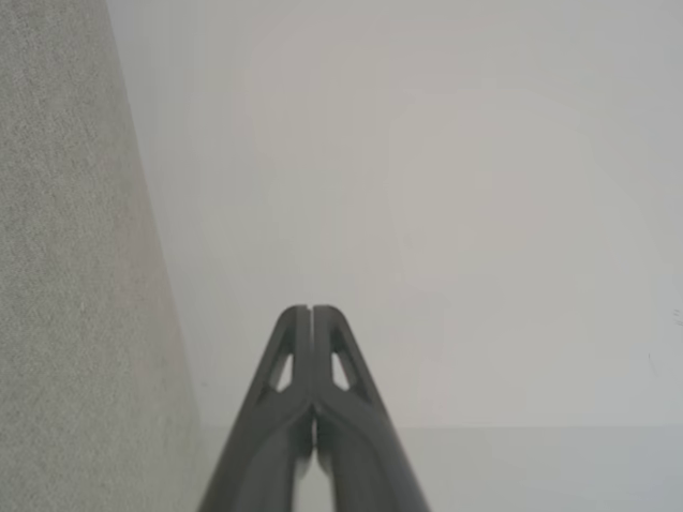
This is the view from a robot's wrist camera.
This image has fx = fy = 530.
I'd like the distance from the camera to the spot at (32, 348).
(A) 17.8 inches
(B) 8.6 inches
(B) 8.6 inches
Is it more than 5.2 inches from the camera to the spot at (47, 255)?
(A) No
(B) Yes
(B) Yes
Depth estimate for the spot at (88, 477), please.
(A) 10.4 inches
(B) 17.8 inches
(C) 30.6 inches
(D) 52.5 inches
(A) 10.4 inches
